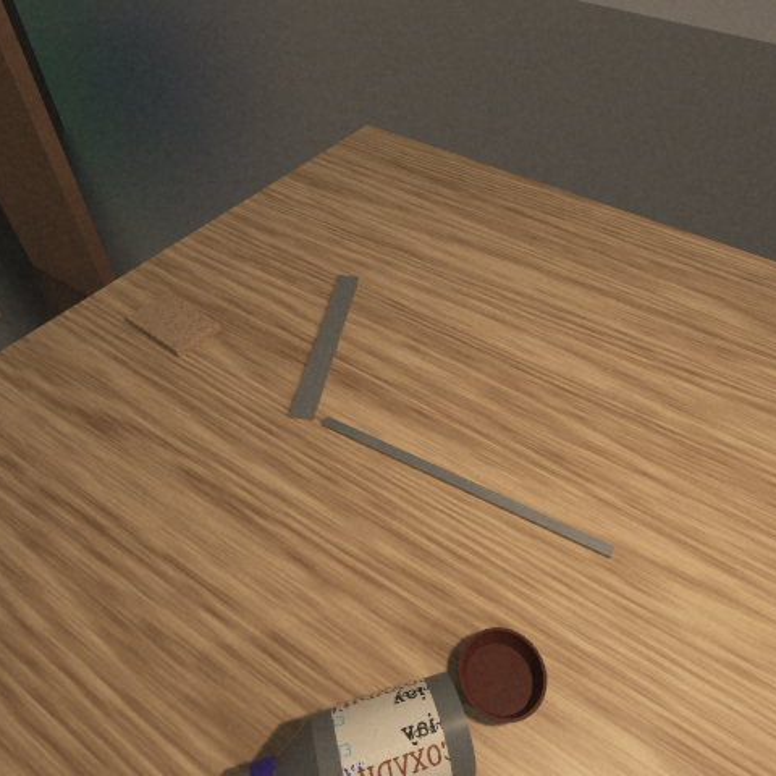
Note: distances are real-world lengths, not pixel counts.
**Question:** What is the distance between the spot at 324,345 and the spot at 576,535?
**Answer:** 12.3 inches.

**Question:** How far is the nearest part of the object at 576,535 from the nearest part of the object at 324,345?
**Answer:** 0.4 inches.

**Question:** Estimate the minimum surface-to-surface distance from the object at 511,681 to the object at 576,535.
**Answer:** 3.8 inches.

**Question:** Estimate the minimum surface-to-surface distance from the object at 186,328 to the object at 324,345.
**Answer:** 4.1 inches.

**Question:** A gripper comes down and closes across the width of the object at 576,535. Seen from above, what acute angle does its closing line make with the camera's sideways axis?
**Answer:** 63°.

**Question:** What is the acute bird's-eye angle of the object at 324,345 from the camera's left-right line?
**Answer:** 81°.

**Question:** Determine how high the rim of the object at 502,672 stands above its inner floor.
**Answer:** 0.5 inches.

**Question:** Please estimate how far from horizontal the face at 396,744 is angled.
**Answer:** 10°.

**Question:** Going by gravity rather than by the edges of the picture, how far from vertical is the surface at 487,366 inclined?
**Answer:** 90°.

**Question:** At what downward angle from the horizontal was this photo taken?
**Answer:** 49°.

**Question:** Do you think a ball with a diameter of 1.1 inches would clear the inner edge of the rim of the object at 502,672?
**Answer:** Yes.

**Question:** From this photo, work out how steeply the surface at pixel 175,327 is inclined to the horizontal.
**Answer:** 0°.

